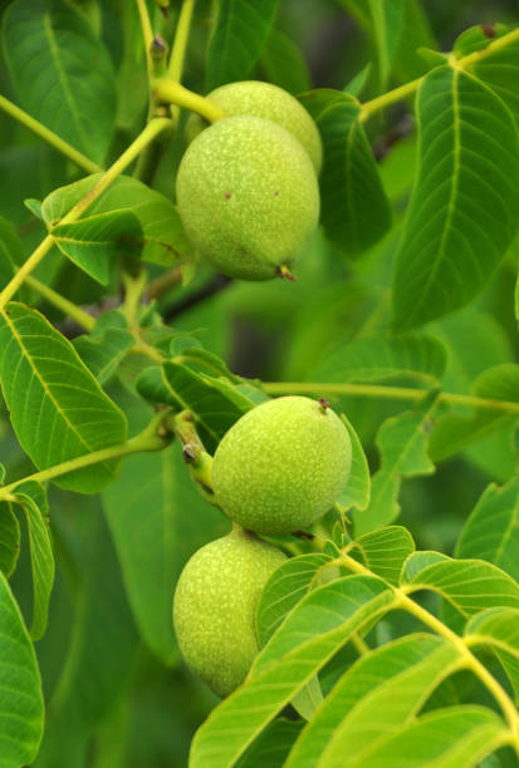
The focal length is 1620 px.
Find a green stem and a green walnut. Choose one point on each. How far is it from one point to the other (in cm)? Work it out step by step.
Green stem: pixel (186, 99), depth ≈ 53.5 cm
Green walnut: pixel (223, 608), depth ≈ 46.3 cm
Difference in the image plane ≈ 15.9 cm
Depth difference = 53.5 − 46.3 = 7.2 cm
Distance = √(difference in the image plane² + depth difference²) = √(15.9² + 7.2²) = 17.5 cm
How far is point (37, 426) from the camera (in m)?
0.494
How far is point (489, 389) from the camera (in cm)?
57.8
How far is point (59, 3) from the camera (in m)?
0.607
